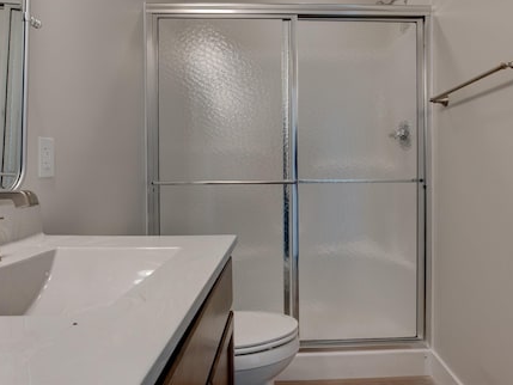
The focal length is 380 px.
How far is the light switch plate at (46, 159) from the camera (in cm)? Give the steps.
Edges: (46, 137), (46, 177)
True size ≈ 11.7 cm
Apparent size = 177 - 137 = 40 px
Distance = focal length × true size / apparent size = 380 × 11.7 / 40 = 111.2 cm
